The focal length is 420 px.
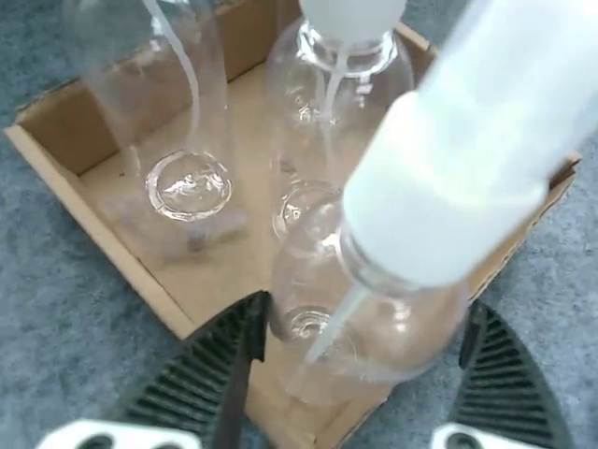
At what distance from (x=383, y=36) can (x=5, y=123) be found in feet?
0.618

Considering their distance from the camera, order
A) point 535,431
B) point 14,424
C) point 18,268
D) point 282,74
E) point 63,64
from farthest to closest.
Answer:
point 63,64
point 18,268
point 14,424
point 282,74
point 535,431

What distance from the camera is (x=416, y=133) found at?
0.055 m

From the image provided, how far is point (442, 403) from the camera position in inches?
6.32

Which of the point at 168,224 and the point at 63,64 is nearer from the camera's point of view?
the point at 168,224

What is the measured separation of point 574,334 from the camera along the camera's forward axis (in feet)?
0.578

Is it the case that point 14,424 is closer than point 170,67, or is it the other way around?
point 170,67

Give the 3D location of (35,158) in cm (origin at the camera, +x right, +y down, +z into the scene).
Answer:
(-9.2, -2.2, 14.1)

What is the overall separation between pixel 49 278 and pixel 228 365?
0.114 metres

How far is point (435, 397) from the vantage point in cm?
16.2

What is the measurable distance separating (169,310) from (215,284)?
49 millimetres

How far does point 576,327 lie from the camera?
0.177m

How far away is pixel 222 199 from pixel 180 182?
20 millimetres

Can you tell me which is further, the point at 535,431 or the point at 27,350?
the point at 27,350

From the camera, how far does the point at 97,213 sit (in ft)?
0.477

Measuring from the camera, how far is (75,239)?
0.174m

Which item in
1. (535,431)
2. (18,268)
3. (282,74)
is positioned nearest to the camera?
(535,431)

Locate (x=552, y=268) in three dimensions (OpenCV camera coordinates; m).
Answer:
(0.108, 0.020, 0.189)

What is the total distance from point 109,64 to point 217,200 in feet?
0.251

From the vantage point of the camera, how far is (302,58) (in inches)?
3.96

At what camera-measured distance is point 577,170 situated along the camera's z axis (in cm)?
21.4

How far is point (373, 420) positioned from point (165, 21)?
0.480 ft

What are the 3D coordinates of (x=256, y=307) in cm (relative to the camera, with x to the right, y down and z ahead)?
(-1.4, 2.1, 10.9)
